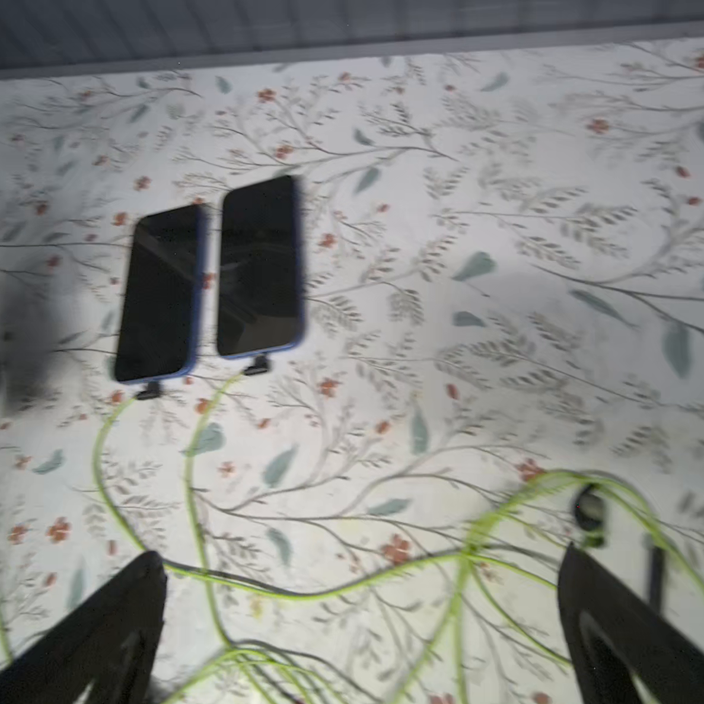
**How far off are the gripper fingertips from the tangled green earphones at <467, 548>? Reply in plain English.**
The gap between the jaw tips and the tangled green earphones at <467, 548> is about 6.1 inches.

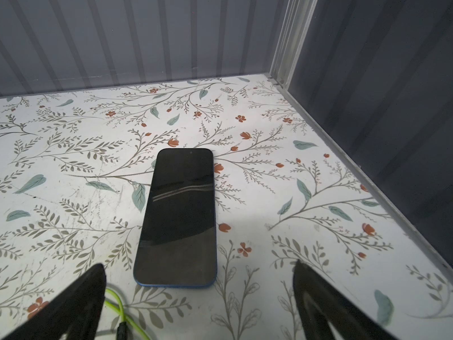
**How far off are the gripper fingertips from the stiff plug at <121, 328>? Reply in plain English.**
The gap between the jaw tips and the stiff plug at <121, 328> is about 3.6 inches.

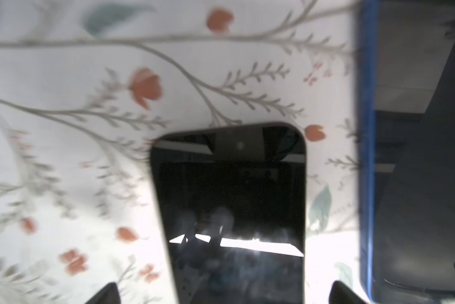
**How far off are the gripper fingertips from the blue-cased phone at <444, 179>? Reply in plain English.**
The gap between the jaw tips and the blue-cased phone at <444, 179> is about 4.3 inches.

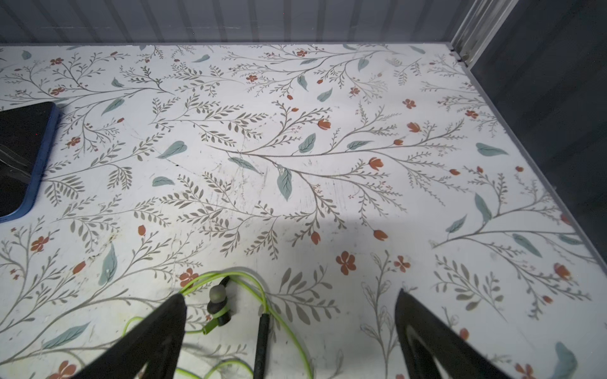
**How far off are the gripper fingertips from the grey-tipped earbud at <216, 295>? Reply in plain English.**
The gap between the jaw tips and the grey-tipped earbud at <216, 295> is about 3.1 inches.

